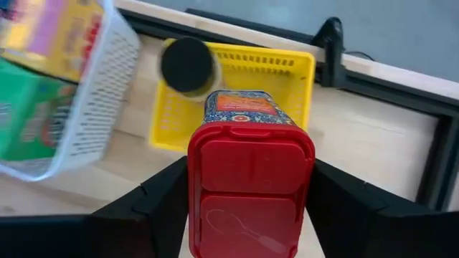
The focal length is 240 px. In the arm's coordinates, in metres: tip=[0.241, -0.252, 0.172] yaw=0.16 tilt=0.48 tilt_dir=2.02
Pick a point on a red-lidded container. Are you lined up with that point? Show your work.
Red-lidded container: pixel (251, 150)
Going straight down, the gripper lands at: (250, 167)
Gap right in the picture ≈ 0.002 m
Gap up in the picture ≈ 0.008 m
Picture right, in the arm's axes = (cos(yaw), sin(yaw)) = (cos(0.16), sin(0.16)) = (0.987, 0.159)
Picture up, in the arm's axes = (-sin(yaw), cos(yaw)) = (-0.159, 0.987)
Move = gap right × picture right + gap up × picture up = 0.002 × (0.987, 0.159) + 0.008 × (-0.159, 0.987) = (0.001, 0.008) m
New position = tip + move = (0.241, -0.252) + (0.001, 0.008) = (0.242, -0.244) m
Distance to move = √(0.001² + 0.008²) = 0.008 m
Lined up (within 0.02 m)? 0.008 < 0.02, so yes
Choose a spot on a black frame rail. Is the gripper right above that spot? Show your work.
Black frame rail: pixel (391, 92)
Going straight down, the gripper lands at: (250, 167)
Gap right in the picture ≈ 0.146 m
Gap up in the picture ≈ 0.071 m
Picture right, in the arm's axes = (cos(yaw), sin(yaw)) = (cos(0.16), sin(0.16)) = (0.987, 0.159)
Picture up, in the arm's axes = (-sin(yaw), cos(yaw)) = (-0.159, 0.987)
Move = gap right × picture right + gap up × picture up = 0.146 × (0.987, 0.159) + 0.071 × (-0.159, 0.987) = (0.133, 0.093) m
New position = tip + move = (0.241, -0.252) + (0.133, 0.093) = (0.374, -0.159) m
Distance to move = √(0.133² + 0.093²) = 0.162 m
Lined up (within 0.02 m)? 0.162 ≥ 0.02, so no
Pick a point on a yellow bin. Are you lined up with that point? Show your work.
Yellow bin: pixel (273, 71)
Going straight down, the gripper lands at: (250, 167)
Gap right in the picture ≈ 0.019 m
Gap up in the picture ≈ 0.099 m
Picture right, in the arm's axes = (cos(yaw), sin(yaw)) = (cos(0.16), sin(0.16)) = (0.987, 0.159)
Picture up, in the arm's axes = (-sin(yaw), cos(yaw)) = (-0.159, 0.987)
Move = gap right × picture right + gap up × picture up = 0.019 × (0.987, 0.159) + 0.099 × (-0.159, 0.987) = (0.003, 0.101) m
New position = tip + move = (0.241, -0.252) + (0.003, 0.101) = (0.244, -0.151) m
Distance to move = √(0.003² + 0.101²) = 0.101 m
Lined up (within 0.02 m)? 0.101 ≥ 0.02, so no
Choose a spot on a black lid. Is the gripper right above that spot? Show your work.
Black lid: pixel (187, 61)
Going straight down, the gripper lands at: (250, 167)
Gap right in the picture ≈ -0.050 m
Gap up in the picture ≈ 0.075 m
Picture right, in the arm's axes = (cos(yaw), sin(yaw)) = (cos(0.16), sin(0.16)) = (0.987, 0.159)
Picture up, in the arm's axes = (-sin(yaw), cos(yaw)) = (-0.159, 0.987)
Move = gap right × picture right + gap up × picture up = -0.050 × (0.987, 0.159) + 0.075 × (-0.159, 0.987) = (-0.061, 0.066) m
New position = tip + move = (0.241, -0.252) + (-0.061, 0.066) = (0.180, -0.186) m
Distance to move = √((-0.061)² + 0.066²) = 0.090 m
Lined up (within 0.02 m)? 0.090 ≥ 0.02, so no
